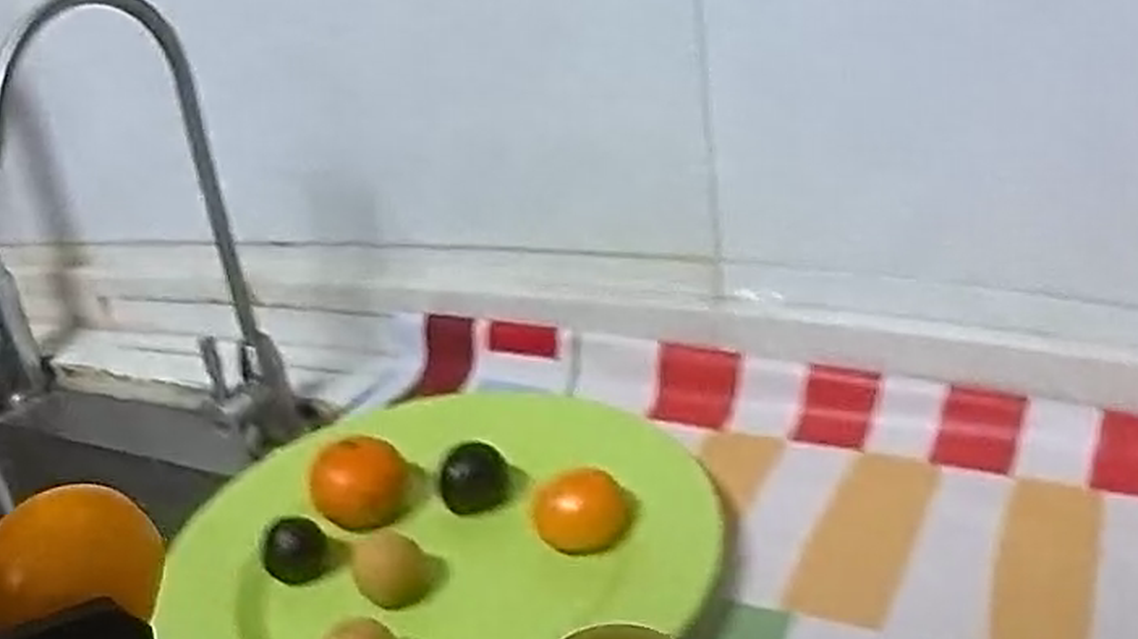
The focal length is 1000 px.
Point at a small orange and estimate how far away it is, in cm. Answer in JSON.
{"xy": [358, 478], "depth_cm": 39.7}
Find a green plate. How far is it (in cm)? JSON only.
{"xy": [232, 631], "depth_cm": 35.0}
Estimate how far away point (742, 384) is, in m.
0.47
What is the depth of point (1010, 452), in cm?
41.1
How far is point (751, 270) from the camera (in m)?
0.46
